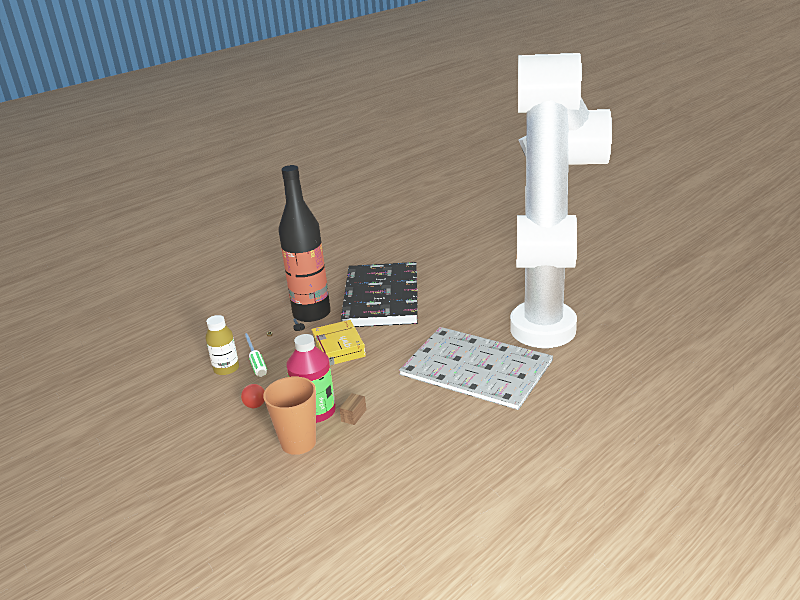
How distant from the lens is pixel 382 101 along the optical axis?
2.73 meters

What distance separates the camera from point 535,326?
4.431ft

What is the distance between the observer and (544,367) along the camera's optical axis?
1287 mm

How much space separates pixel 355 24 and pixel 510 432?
3.26m

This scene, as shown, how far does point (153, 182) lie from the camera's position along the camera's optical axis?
2.19 metres

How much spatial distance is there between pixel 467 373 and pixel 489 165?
3.225ft

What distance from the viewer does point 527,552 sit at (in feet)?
3.18

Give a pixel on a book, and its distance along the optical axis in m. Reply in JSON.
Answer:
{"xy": [477, 367], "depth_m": 1.301}

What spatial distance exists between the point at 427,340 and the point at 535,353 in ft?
0.64

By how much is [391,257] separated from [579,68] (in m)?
0.64

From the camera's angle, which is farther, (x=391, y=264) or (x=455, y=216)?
(x=455, y=216)

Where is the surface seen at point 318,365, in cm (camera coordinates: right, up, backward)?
(-12.6, -10.1, -117.7)

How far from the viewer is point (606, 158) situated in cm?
127.1

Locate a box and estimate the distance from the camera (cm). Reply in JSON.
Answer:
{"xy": [339, 342], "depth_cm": 136.4}

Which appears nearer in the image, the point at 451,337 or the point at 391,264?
the point at 451,337

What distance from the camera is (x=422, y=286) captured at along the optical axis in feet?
5.15

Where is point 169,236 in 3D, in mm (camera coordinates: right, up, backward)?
(-564, 155, -1869)

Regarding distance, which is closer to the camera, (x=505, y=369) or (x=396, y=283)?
(x=505, y=369)

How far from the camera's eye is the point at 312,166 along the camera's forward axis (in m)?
2.22
